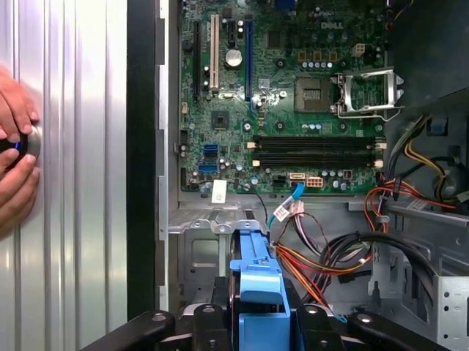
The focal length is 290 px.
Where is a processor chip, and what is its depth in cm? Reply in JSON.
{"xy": [311, 91], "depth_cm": 34.3}
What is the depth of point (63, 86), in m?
0.366
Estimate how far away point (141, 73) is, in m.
0.191
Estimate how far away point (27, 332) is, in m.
0.371
